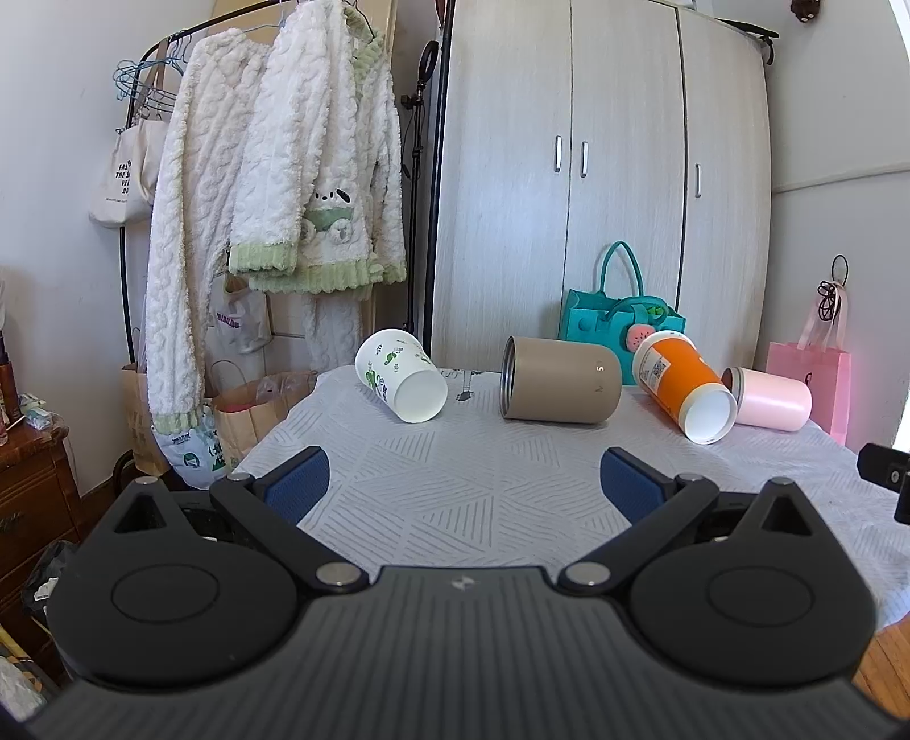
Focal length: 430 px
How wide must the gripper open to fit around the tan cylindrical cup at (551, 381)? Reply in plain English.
My estimate is 7 cm.
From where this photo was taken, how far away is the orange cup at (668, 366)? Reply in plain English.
I'd estimate 40 cm.
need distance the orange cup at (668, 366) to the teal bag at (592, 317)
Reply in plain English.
Just about 52 cm.
